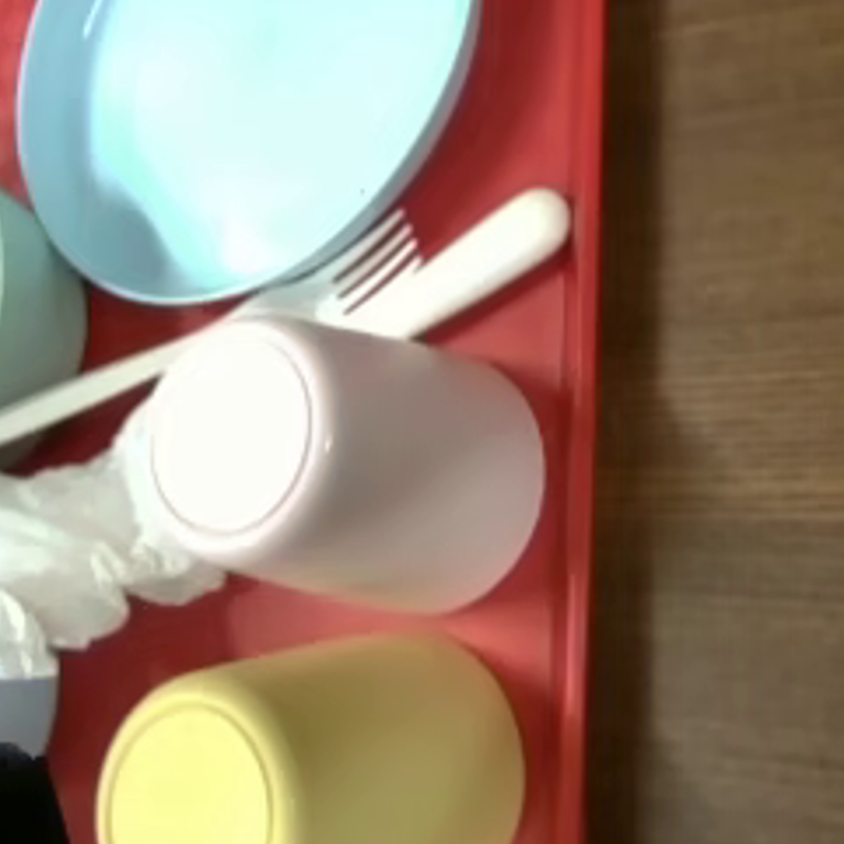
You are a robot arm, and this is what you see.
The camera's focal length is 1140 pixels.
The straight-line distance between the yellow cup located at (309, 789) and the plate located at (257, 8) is 267 mm.
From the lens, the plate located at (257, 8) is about 385 mm away.
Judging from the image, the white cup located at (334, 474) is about 101 mm long.
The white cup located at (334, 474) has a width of 60 mm.
